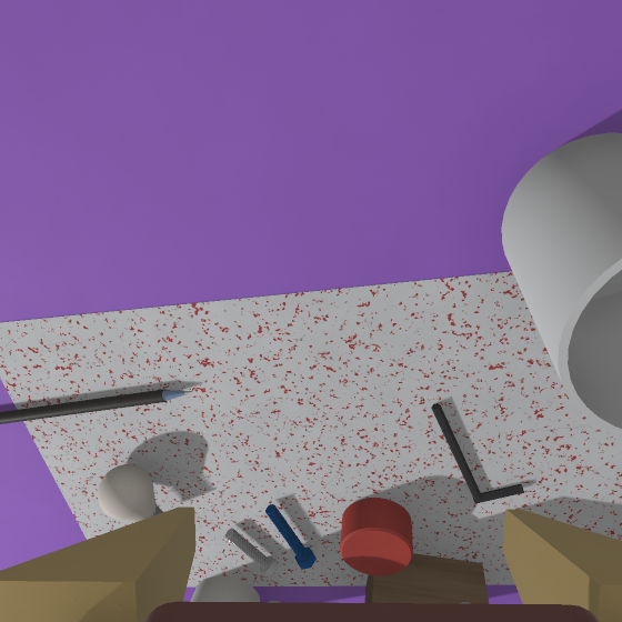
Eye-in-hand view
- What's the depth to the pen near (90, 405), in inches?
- 13.7 inches
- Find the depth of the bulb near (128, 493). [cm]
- 35.4 centimeters
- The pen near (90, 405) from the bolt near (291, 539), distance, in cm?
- 16.0 centimeters
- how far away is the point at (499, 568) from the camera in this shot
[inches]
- 15.5 inches
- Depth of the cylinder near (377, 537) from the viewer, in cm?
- 35.3 centimeters
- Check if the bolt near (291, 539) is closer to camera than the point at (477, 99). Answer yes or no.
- no
